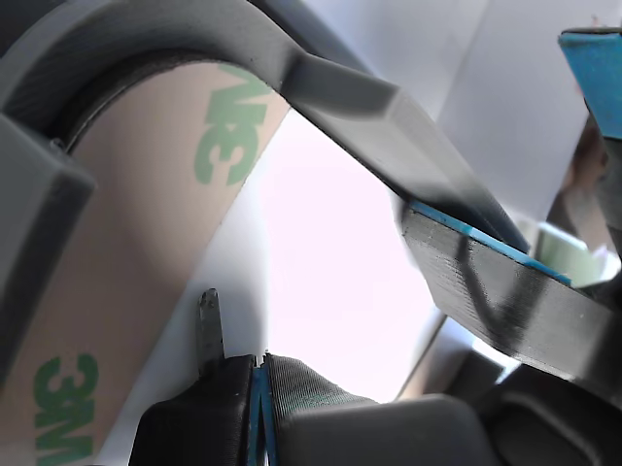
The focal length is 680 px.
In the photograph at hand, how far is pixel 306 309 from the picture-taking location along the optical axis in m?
0.14

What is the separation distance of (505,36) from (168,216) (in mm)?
269

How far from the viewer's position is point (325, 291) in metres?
0.14

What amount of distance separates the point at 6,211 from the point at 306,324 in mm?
81

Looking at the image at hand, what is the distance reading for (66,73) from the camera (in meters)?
0.08

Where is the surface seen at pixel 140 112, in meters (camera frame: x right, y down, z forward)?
(-0.024, -0.018, 0.084)

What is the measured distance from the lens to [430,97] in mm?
321

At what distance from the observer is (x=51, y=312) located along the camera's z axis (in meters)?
0.09

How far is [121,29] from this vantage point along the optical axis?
8.4cm

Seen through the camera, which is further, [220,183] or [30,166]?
[220,183]

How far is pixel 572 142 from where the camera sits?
291 millimetres

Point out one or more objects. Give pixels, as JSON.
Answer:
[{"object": "protective film", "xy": [126, 291]}]

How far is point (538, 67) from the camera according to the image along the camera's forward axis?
0.30m

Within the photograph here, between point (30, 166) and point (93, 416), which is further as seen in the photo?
point (93, 416)

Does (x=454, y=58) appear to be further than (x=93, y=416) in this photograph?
Yes

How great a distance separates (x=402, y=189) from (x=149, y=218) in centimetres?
6.3

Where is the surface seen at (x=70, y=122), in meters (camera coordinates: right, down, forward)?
(-0.033, -0.016, 0.081)

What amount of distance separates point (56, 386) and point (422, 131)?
0.07 meters
